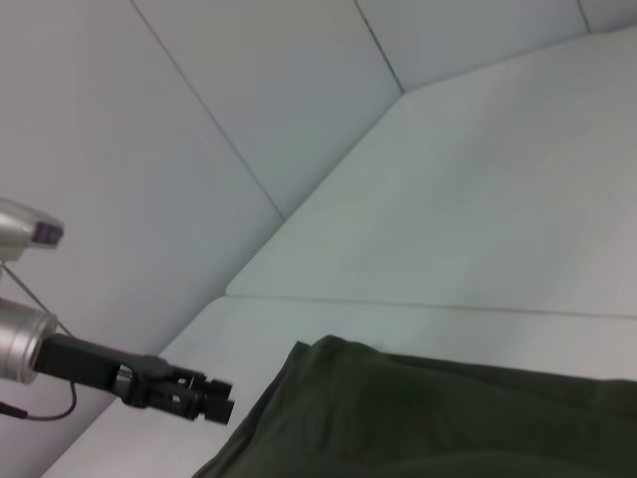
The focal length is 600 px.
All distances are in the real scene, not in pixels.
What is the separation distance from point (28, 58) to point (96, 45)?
0.321 feet

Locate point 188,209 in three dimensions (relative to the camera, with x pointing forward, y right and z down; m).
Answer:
(0.973, -0.219, -0.051)

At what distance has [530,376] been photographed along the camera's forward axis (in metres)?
0.47

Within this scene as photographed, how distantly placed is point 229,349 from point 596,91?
58.6cm

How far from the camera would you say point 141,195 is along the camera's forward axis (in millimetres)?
925

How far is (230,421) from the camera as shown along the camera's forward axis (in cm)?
66.1

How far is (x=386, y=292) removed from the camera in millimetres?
690

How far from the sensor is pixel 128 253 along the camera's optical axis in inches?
35.91

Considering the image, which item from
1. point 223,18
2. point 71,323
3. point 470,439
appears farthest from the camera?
point 223,18

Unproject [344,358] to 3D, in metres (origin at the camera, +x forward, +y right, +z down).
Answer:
(0.608, 0.020, 0.118)

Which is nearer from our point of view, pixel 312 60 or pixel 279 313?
pixel 279 313

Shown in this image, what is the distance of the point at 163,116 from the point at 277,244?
0.27 meters

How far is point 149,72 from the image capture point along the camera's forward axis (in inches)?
36.85

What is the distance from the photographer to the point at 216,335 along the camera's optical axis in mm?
853

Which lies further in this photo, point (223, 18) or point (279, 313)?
point (223, 18)

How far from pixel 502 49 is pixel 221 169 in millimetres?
524

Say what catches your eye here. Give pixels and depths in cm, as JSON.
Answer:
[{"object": "grey wall", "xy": [249, 91], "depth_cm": 104.3}]

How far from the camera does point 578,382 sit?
0.44 metres
